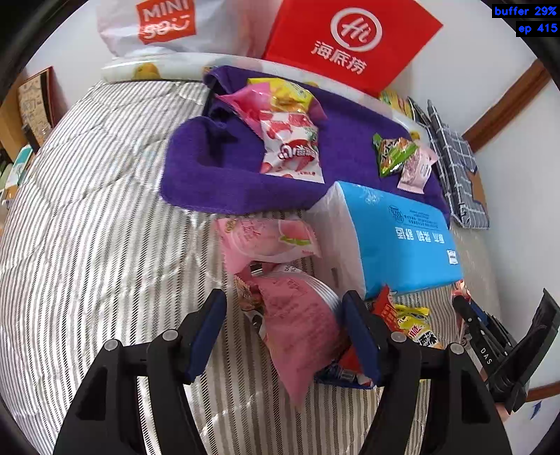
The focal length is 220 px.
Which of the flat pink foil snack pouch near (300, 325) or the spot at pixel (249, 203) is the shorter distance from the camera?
flat pink foil snack pouch near (300, 325)
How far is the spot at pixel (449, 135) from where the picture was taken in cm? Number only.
41.0
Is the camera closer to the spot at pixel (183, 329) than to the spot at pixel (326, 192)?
yes
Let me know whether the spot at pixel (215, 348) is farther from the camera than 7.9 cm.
yes
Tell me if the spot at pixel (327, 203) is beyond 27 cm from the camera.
no
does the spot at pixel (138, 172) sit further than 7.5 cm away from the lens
yes
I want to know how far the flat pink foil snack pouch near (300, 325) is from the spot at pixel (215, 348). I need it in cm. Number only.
6.6
